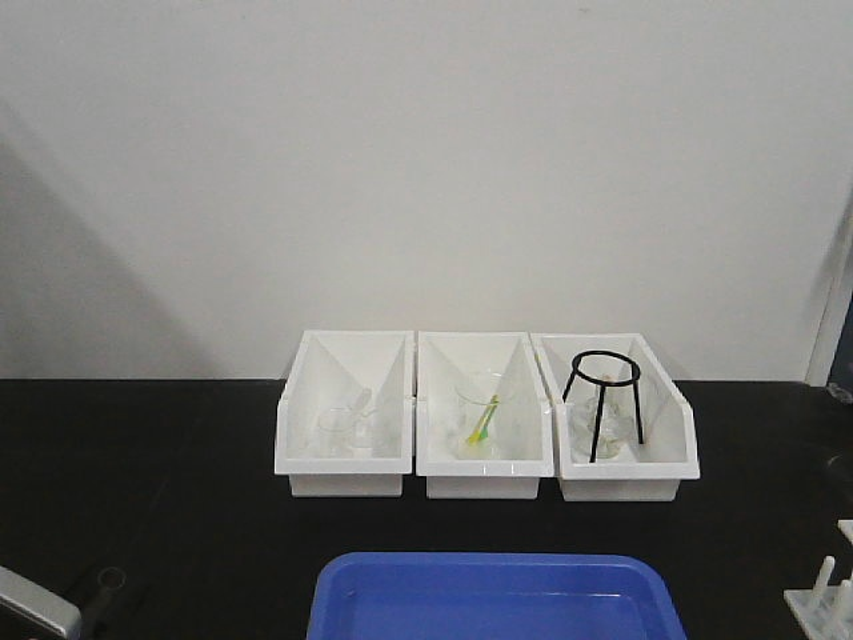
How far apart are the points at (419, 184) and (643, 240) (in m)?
0.325
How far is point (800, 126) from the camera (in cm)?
86.1
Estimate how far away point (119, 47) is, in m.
0.820
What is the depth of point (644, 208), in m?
0.910
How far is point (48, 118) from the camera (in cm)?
85.4
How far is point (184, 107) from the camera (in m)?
0.859
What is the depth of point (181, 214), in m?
0.915
